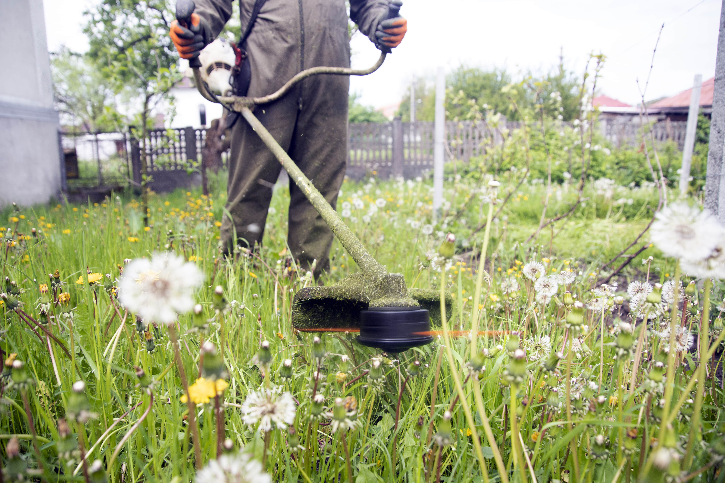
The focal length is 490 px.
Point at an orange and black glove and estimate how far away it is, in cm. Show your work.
Position in the image: (191, 37)
Endpoints: (178, 52), (204, 19)
Size in the image = √((204 - 178)² + (52 - 19)²) = 42 px
Physical size ≈ 11.4 cm
Distance = focal length · physical size / size in the image = 490 · 11.4 / 42 = 133.0 cm
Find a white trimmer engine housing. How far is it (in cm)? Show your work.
Position in the image: (217, 66)
Endpoints: (217, 38), (218, 95)
Size in the image = √((218 - 217)² + (95 - 38)²) = 57 px
Physical size ≈ 18.0 cm
Distance = focal length · physical size / size in the image = 490 · 18.0 / 57 = 154.7 cm
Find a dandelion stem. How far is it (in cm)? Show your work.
Position in the image: (701, 374)
Endpoints: (688, 468), (710, 279)
Size in the image = √((710 - 688)² + (468 - 279)²) = 190 px
Physical size ≈ 23.6 cm
Distance = focal length · physical size / size in the image = 490 · 23.6 / 190 = 60.9 cm
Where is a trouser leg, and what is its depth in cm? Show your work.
Position in the image: (317, 165)
Endpoints: (307, 268), (328, 75)
Size in the image = √((328 - 307)² + (268 - 75)²) = 194 px
Physical size ≈ 67.2 cm
Distance = focal length · physical size / size in the image = 490 · 67.2 / 194 = 169.7 cm
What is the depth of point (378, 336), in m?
0.851
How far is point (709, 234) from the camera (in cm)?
59.0
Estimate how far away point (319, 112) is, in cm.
166.7
